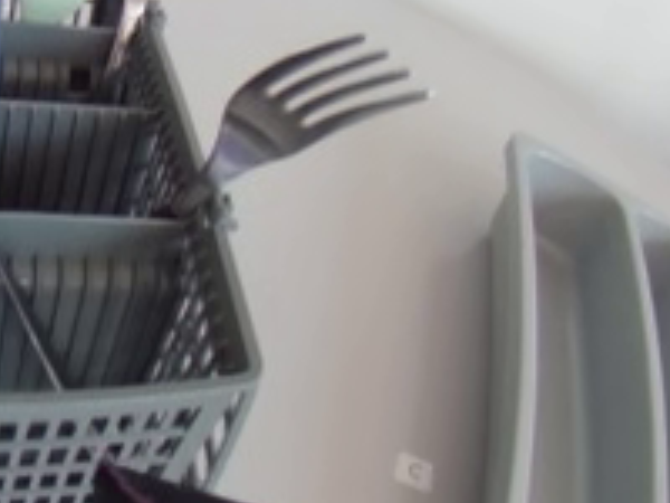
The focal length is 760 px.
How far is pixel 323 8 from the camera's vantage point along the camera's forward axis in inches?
24.13

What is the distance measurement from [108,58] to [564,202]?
0.285m

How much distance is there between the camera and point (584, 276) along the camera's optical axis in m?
0.464

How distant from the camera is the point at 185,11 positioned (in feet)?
1.720

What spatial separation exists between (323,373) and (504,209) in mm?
167

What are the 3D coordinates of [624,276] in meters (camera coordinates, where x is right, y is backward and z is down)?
(0.172, -0.422, 0.012)

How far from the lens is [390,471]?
1.056 ft

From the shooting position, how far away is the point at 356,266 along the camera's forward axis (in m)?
0.402

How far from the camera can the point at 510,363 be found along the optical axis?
0.338 m

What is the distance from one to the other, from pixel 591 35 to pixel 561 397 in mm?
431

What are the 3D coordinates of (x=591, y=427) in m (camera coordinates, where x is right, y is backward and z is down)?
(0.144, -0.389, 0.088)

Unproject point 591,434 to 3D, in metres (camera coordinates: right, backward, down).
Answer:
(0.143, -0.387, 0.091)

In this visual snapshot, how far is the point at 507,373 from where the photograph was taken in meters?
0.357

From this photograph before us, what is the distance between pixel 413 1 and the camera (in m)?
0.702

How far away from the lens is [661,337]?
0.460m
